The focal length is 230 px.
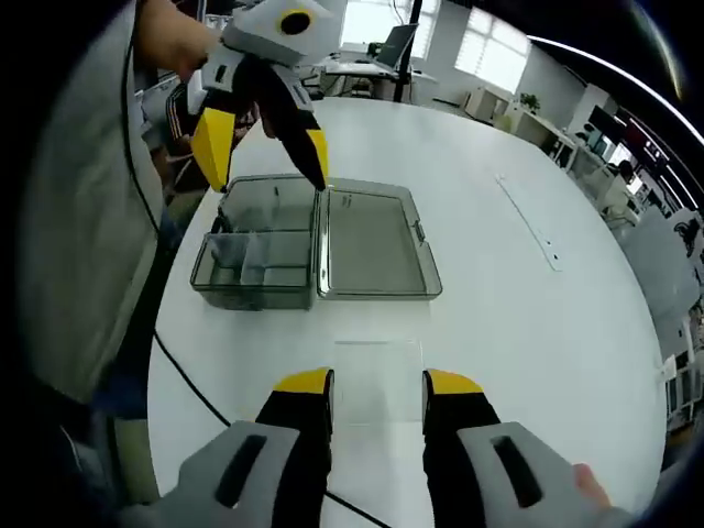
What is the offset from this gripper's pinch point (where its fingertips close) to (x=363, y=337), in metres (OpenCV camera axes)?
(-0.017, 0.010, 0.082)

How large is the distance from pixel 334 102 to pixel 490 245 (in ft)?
2.145

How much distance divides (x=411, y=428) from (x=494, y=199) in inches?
16.05

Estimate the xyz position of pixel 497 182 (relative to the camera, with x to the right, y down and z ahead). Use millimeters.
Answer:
(290, -193, 442)

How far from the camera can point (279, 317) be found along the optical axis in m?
0.208

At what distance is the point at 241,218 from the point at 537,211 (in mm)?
565

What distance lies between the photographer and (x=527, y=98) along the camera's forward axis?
248.0 centimetres

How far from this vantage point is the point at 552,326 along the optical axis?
0.243 m

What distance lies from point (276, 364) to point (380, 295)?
11.3 cm

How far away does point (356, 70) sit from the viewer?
2.030ft

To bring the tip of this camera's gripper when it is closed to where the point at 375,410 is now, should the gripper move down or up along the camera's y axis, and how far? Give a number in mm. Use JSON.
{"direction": "down", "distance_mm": 25}

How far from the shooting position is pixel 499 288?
0.266 metres

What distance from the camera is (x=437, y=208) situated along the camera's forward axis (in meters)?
0.338

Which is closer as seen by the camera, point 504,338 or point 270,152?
point 504,338

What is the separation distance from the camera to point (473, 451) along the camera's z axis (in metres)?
0.044

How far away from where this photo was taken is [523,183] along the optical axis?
1.568ft

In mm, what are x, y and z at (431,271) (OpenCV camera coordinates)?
(63, 4, 231)

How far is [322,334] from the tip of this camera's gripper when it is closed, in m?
0.096

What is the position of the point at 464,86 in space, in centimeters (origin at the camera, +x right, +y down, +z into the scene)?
(189.9, -361.6, 328.5)

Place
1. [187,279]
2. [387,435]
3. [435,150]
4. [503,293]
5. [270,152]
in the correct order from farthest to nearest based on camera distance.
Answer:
[435,150] > [270,152] > [503,293] > [187,279] > [387,435]

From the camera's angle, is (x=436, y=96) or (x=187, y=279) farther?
(x=436, y=96)

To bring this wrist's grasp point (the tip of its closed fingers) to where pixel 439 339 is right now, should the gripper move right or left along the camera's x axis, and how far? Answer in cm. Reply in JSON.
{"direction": "right", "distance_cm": 5.9}

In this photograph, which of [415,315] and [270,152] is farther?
[270,152]

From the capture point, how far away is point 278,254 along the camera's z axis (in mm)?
249

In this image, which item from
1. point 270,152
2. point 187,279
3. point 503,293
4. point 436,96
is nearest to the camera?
point 187,279

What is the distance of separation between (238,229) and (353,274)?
167mm

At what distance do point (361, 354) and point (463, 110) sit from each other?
5.165 m
